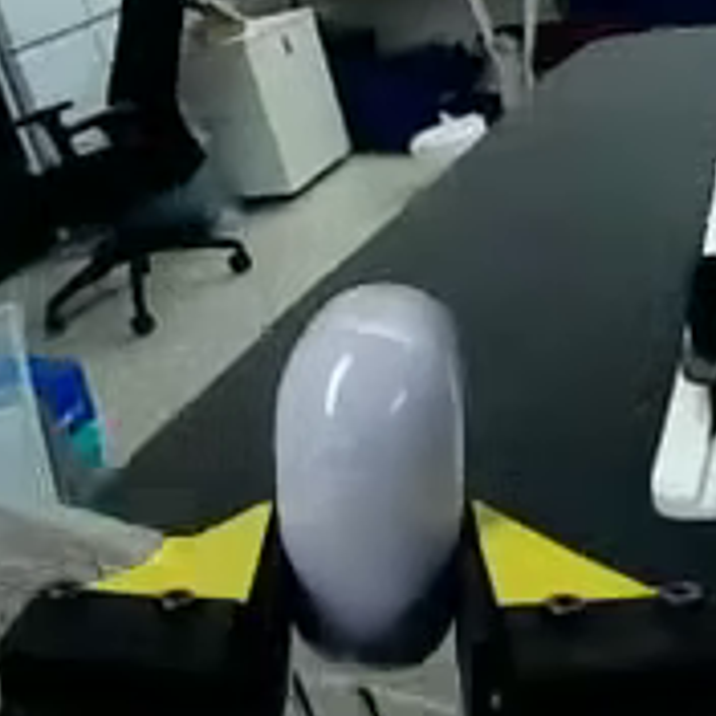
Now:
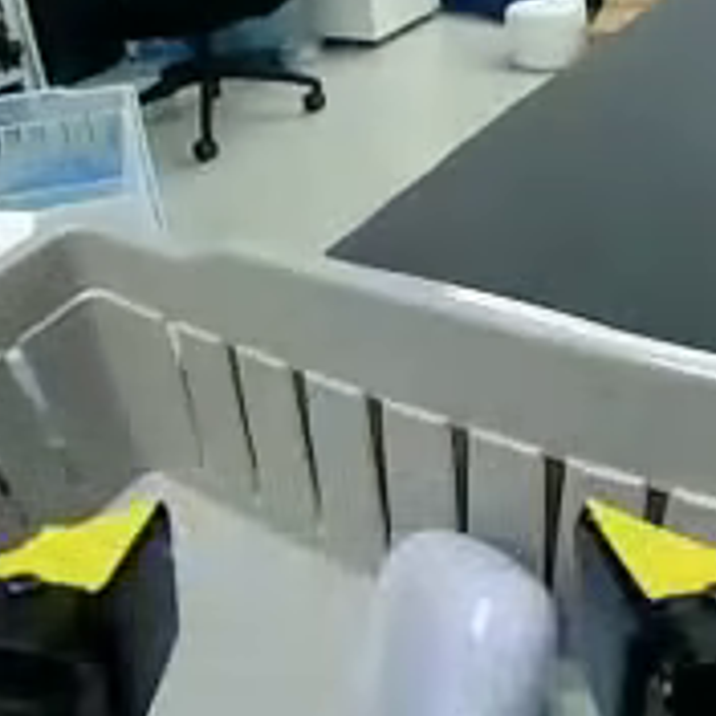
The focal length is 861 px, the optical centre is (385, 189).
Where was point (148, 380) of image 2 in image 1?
out of view
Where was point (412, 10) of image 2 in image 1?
[323, 157]
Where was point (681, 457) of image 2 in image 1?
hidden
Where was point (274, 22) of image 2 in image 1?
[191, 191]
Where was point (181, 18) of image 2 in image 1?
[97, 203]
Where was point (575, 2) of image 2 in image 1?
[474, 123]
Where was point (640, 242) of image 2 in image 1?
hidden
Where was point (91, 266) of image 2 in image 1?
out of view
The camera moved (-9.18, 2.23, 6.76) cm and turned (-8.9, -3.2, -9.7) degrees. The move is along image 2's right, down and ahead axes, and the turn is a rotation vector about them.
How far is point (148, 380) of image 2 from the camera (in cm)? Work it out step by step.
Same point in image 1: out of view, so can't triangulate
Depth ≈ 22.0 cm
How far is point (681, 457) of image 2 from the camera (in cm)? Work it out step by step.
Same point in image 1: hidden, so can't triangulate
Depth ≈ 13.5 cm
